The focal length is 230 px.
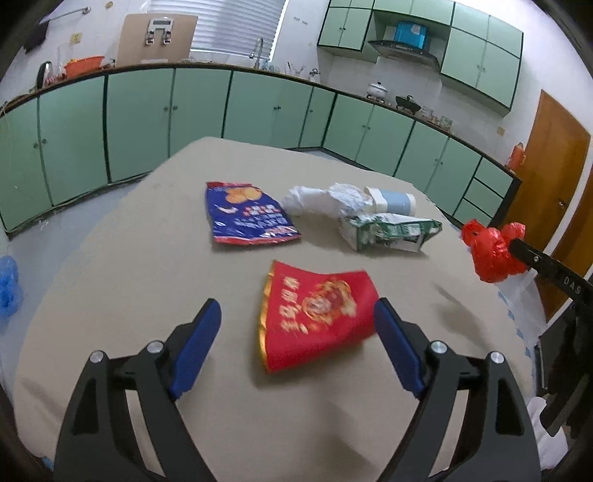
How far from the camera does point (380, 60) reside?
6.825 feet

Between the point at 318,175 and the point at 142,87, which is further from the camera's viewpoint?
the point at 142,87

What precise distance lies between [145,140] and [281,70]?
176.1 centimetres

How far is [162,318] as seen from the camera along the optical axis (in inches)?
5.60

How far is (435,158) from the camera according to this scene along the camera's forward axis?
5.890 feet

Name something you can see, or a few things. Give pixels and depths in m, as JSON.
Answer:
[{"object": "red snack wrapper", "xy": [315, 315], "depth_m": 0.147}]

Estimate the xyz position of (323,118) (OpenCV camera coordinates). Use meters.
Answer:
(0.282, -1.415, 2.282)

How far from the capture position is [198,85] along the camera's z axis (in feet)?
3.666

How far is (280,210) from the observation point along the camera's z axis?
0.279 metres

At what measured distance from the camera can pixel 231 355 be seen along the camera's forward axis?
0.137 m

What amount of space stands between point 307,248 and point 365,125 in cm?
237.9

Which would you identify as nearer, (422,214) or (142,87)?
(422,214)

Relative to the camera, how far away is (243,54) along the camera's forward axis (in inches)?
62.12

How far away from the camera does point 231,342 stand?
0.145m

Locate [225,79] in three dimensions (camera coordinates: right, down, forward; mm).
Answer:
(-506, -1145, 1224)

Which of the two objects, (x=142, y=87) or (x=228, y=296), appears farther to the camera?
(x=142, y=87)

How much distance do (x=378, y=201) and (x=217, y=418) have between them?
30.5 centimetres

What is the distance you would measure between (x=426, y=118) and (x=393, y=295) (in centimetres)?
236.8
